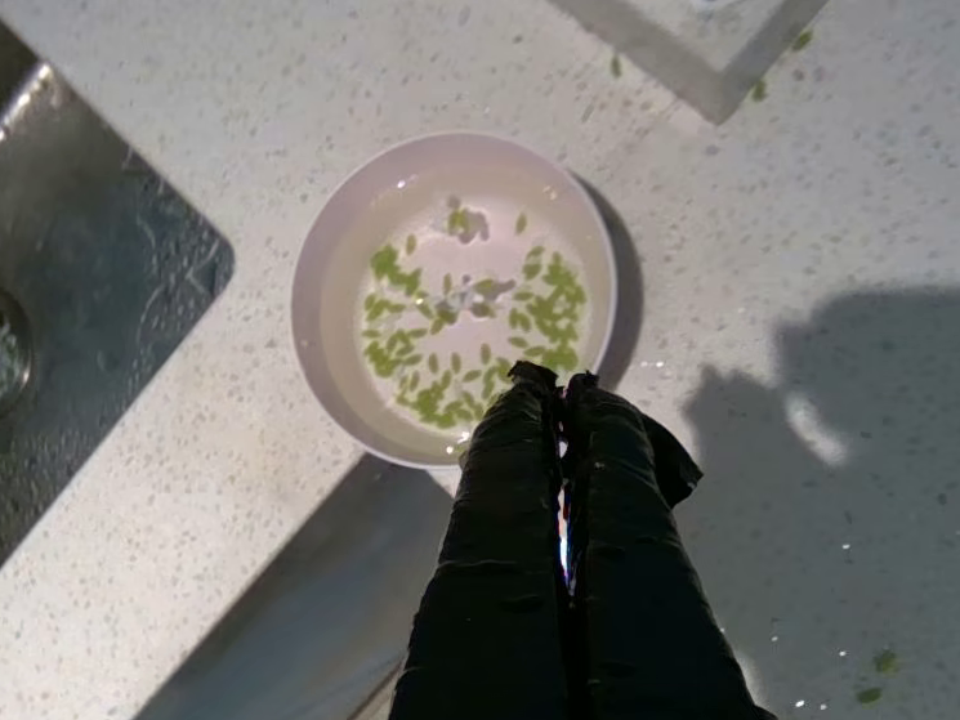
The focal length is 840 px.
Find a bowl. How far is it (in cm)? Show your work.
Position in the image: (455, 273)
Endpoints: (308, 383), (586, 193)
Size in pixels = √((586 − 308)² + (383 − 193)²) = 337 px
Physical size ≈ 12.3 cm
Depth = focal length × physical size / size in pixels = 840 × 12.3 / 337 = 30.7 cm
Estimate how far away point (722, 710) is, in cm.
7.8
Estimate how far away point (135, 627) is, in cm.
38.2
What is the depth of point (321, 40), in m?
0.36
